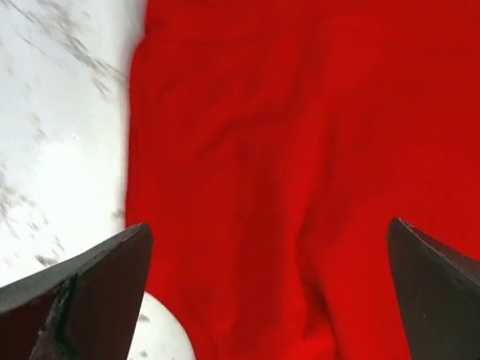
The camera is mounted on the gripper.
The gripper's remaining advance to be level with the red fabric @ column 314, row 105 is 0.191 meters.
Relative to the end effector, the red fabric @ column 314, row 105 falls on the right.
